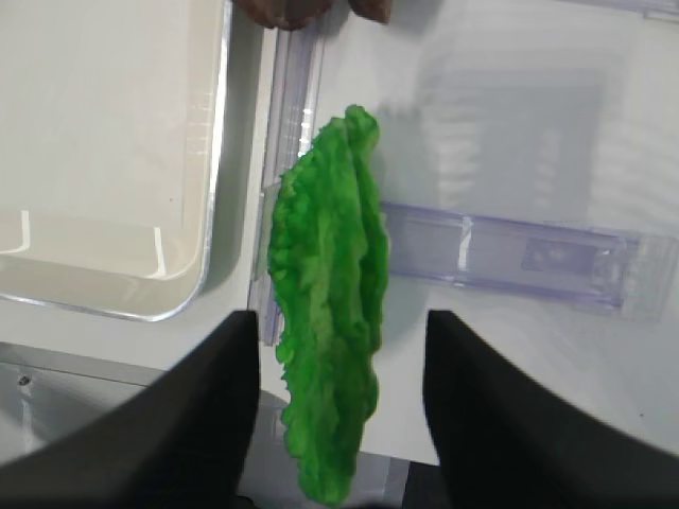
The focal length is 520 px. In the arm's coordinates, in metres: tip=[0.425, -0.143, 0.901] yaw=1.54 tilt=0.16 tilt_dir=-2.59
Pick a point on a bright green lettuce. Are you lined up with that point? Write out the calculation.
Bright green lettuce: at (323, 309)
Spot straight below the gripper: (350, 292)
Error right in the image ≈ -0.009 m
Error up in the image ≈ -0.006 m
Image right, in the arm's axes = (cos(yaw), sin(yaw)) = (cos(1.54), sin(1.54)) = (0.031, 1.000)
Image up, in the arm's axes = (-sin(yaw), cos(yaw)) = (-1.000, 0.031)
Move = error right · image right + error up · image up = -0.009 · (0.031, 1.000) + (-0.006) · (-1.000, 0.031) = (0.006, -0.009) m
Target = tip + move = (0.425, -0.143) + (0.006, -0.009) = (0.431, -0.152) m
Distance to move = √(0.006² + (-0.009)²) = 0.011 m
Lined up (within 0.02 m)? 0.011 < 0.02, so yes
